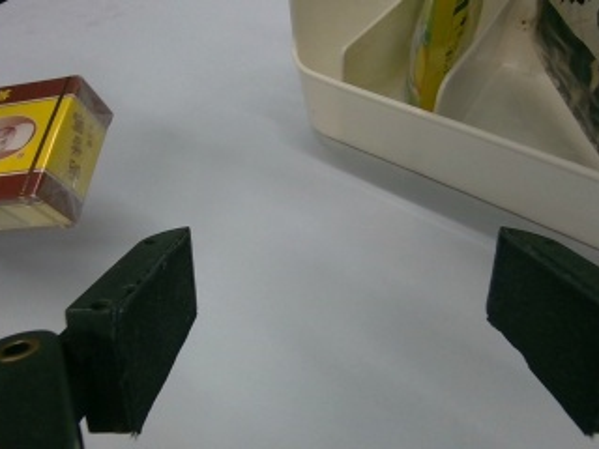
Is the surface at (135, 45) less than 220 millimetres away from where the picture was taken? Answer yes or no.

no

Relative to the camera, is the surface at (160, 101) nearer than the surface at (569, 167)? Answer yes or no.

no

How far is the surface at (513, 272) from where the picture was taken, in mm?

Around 87 millimetres.

